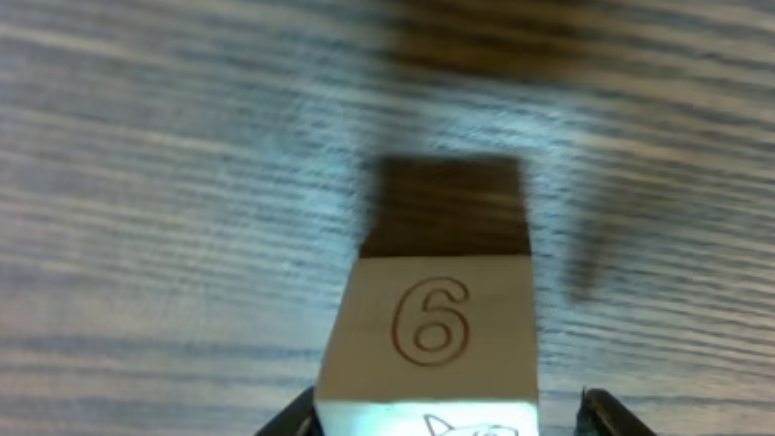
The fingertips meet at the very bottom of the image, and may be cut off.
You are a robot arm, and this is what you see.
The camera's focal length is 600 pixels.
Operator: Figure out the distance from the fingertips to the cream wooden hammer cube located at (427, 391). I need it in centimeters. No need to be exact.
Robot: roughly 2 cm
